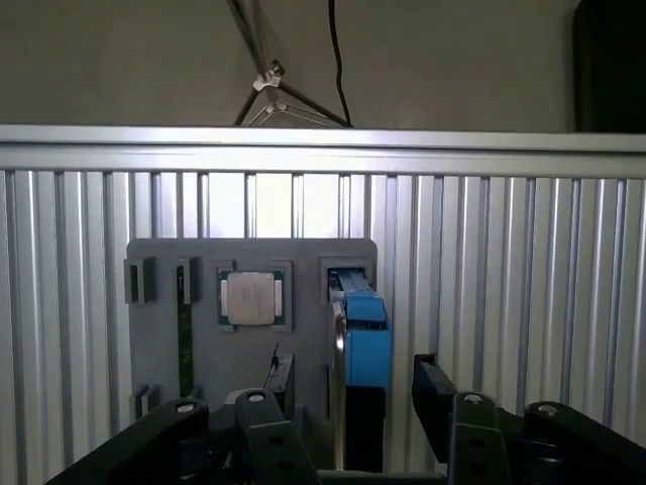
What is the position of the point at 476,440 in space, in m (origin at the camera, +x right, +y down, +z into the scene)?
(0.035, 0.044, 0.090)

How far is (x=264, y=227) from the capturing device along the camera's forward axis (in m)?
0.343

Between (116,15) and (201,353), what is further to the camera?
(116,15)

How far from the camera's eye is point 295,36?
1.146 meters

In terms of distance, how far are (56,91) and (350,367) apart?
4.324 ft

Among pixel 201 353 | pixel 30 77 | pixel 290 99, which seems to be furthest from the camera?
pixel 30 77

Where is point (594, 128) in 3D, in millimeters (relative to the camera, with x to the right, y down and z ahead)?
(727, -319, 1059)

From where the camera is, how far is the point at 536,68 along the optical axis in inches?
45.54

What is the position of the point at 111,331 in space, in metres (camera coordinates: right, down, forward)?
(-0.180, 0.071, 0.338)

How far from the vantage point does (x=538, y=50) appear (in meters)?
1.160

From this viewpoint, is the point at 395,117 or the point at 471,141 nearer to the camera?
the point at 471,141

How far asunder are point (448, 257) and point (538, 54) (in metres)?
1.123

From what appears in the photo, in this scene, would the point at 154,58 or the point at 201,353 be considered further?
the point at 154,58

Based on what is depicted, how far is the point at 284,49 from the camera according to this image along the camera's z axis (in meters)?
1.144

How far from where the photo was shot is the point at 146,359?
33.1 cm

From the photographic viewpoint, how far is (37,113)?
112.0 centimetres

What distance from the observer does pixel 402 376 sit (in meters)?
0.349

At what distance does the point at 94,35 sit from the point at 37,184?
1.063 meters

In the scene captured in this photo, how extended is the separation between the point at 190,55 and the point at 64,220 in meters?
0.975

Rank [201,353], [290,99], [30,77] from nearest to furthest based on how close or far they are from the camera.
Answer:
[201,353] → [290,99] → [30,77]

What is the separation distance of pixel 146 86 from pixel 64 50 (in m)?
0.265

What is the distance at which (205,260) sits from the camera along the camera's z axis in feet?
1.089

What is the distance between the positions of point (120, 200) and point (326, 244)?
17.9 cm
